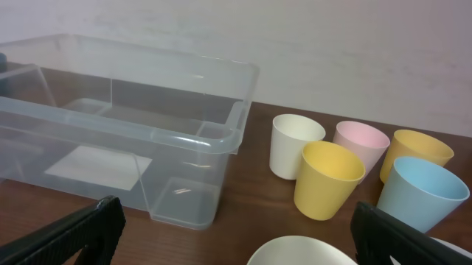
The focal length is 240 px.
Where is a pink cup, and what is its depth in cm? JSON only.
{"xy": [355, 132], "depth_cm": 38.6}
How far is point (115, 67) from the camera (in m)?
0.461
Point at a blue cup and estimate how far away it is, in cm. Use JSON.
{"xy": [426, 179], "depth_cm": 30.9}
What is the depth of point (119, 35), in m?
0.566
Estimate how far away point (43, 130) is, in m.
0.229
